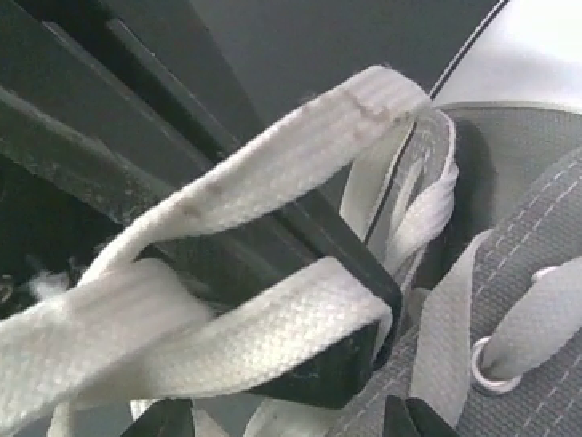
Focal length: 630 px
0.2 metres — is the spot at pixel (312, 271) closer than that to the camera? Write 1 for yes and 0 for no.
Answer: 1
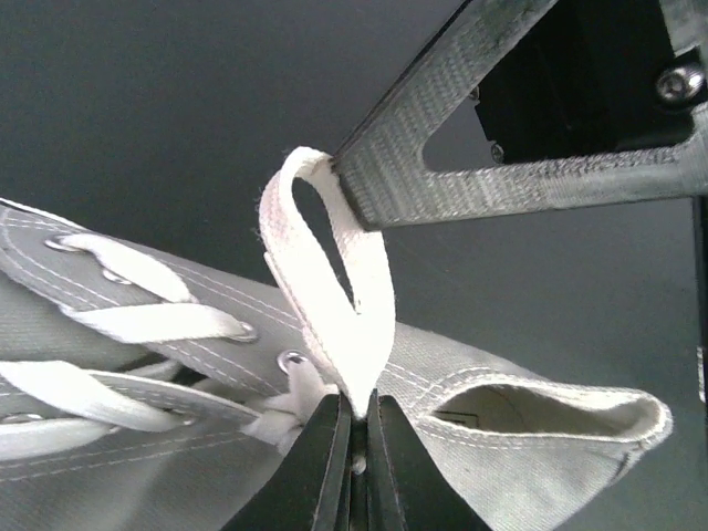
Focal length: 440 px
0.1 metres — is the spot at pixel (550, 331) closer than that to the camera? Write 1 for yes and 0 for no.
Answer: 0
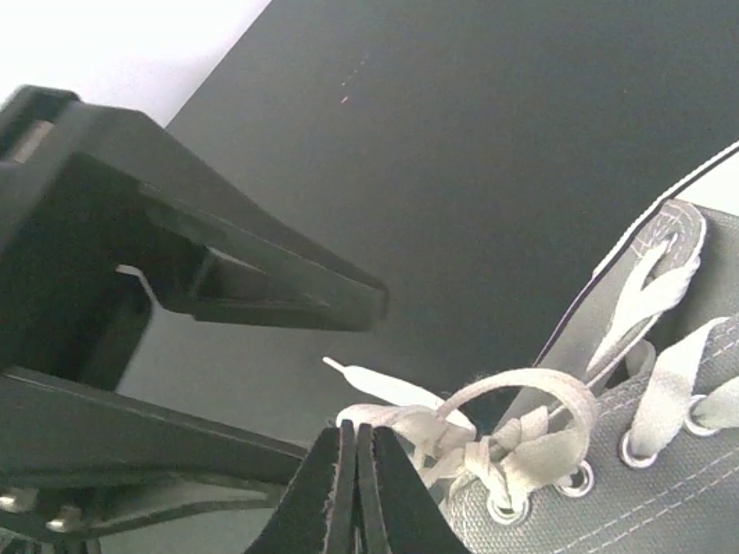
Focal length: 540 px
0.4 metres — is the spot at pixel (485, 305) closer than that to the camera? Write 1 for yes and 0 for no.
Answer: 1
